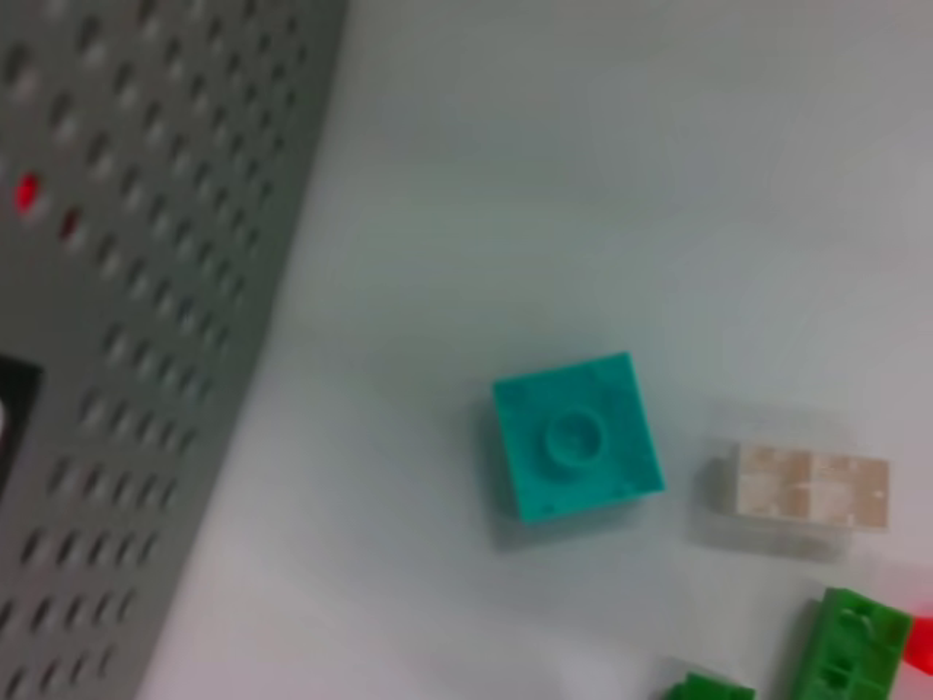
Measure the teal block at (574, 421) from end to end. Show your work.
True size ≈ 3.1 cm
Opposite edges: (563, 368), (593, 507)
Apparent size = √((593 − 563)² + (507 − 368)²) = 142 px
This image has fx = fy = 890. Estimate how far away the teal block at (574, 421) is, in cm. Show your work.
Distance from the camera = focal length × true size ÷ apparent size = 890 × 3.1 ÷ 142 = 19.4 cm
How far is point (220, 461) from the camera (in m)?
0.20
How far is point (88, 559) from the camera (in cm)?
14.0
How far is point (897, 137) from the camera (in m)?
0.21
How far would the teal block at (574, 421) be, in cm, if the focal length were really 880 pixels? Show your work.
Distance from the camera = focal length × true size ÷ apparent size = 880 × 3.1 ÷ 142 = 19.2 cm
